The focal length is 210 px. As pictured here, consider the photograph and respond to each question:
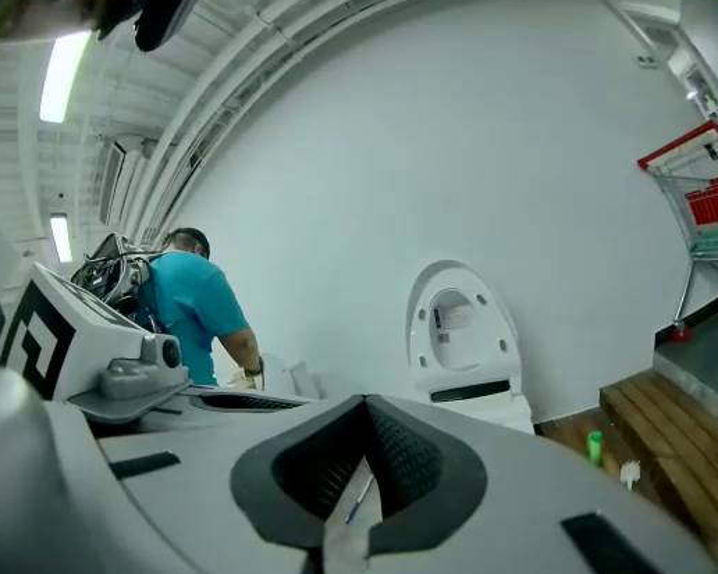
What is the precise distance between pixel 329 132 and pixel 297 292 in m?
1.00

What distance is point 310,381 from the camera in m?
1.20

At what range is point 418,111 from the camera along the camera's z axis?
0.87m

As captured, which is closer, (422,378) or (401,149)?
(422,378)

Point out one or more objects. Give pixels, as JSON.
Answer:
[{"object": "teal shirt", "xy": [192, 312]}]

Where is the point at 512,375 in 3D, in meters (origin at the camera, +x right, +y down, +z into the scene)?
(0.554, 0.320, 0.616)

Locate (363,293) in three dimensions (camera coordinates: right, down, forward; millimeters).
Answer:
(25, 35, 1083)

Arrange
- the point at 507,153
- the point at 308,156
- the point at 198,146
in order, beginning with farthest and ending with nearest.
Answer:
the point at 198,146, the point at 308,156, the point at 507,153

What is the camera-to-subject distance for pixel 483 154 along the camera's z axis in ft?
2.49

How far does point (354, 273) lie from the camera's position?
1099mm

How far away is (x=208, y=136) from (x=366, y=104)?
5.457 feet

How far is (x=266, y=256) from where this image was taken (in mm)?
1405

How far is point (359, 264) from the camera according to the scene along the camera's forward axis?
3.544 feet

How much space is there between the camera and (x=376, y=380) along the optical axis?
1104 millimetres

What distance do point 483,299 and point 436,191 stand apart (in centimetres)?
52.1

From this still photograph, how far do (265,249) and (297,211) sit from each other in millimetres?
372

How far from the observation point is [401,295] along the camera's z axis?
3.253 feet
